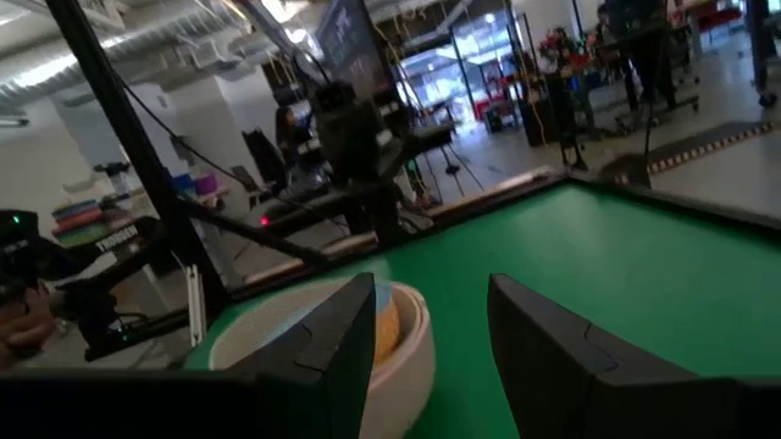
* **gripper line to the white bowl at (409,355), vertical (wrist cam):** 12.8 centimeters down
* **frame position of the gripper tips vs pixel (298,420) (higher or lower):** higher
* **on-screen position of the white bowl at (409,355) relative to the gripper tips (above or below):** below
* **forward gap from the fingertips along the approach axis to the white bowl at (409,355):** 12.8 centimeters
